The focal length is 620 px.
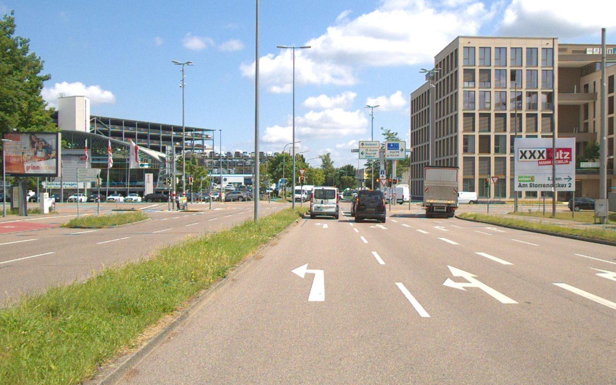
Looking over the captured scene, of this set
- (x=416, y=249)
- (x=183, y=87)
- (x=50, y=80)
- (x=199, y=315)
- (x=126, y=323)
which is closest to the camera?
(x=126, y=323)

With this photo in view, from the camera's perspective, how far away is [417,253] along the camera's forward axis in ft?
53.9

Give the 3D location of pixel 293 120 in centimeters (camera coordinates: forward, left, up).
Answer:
(4791, 107, 525)

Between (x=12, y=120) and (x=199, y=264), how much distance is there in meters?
38.2

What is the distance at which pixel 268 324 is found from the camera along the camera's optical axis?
24.6ft

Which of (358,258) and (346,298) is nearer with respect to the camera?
(346,298)

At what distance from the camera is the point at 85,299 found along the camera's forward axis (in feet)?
24.8

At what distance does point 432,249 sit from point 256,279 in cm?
752

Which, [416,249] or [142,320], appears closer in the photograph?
[142,320]

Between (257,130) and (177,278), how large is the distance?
14422 millimetres

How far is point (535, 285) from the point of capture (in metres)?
10.7

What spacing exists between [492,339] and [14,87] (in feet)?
141

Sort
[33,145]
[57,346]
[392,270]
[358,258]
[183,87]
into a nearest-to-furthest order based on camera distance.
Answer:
[57,346]
[392,270]
[358,258]
[33,145]
[183,87]

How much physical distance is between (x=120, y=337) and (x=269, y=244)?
1211cm

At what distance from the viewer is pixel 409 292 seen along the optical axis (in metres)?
9.98

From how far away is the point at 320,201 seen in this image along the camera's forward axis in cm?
3969

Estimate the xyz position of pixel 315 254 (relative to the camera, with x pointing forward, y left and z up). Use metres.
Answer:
(16.17, -0.21, -1.53)

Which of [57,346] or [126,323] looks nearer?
[57,346]

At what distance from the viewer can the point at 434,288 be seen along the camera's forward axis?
34.3ft

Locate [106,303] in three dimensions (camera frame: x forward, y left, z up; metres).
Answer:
(7.29, 2.33, -1.22)

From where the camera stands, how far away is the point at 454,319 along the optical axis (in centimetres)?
783

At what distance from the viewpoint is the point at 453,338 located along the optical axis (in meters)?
6.76

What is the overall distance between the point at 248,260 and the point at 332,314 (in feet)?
18.8
